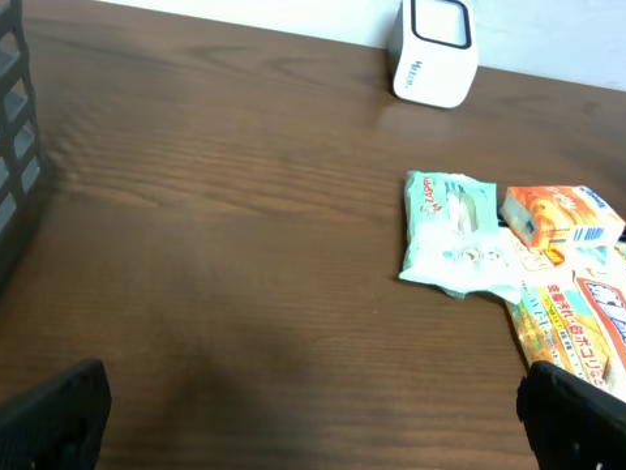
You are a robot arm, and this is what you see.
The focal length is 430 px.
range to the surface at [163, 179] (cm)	32
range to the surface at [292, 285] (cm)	28
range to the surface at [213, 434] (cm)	21
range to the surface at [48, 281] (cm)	24
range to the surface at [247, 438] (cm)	21
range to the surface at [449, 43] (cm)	46
